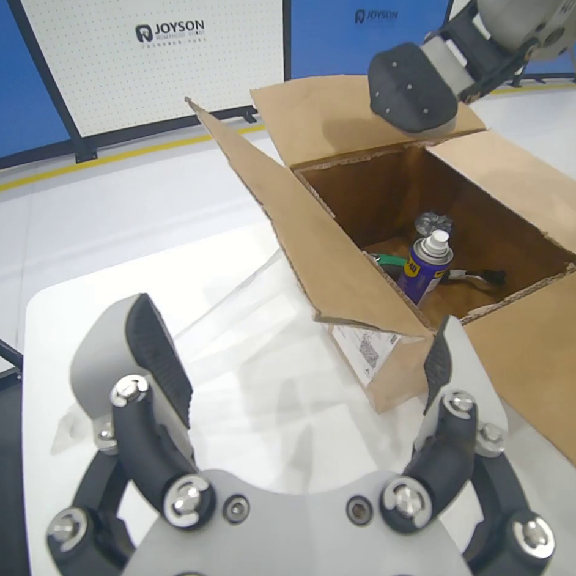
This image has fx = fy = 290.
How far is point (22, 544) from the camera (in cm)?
40.8
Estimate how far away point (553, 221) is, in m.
0.271
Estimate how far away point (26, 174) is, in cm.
175.2
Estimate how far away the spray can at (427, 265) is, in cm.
31.9
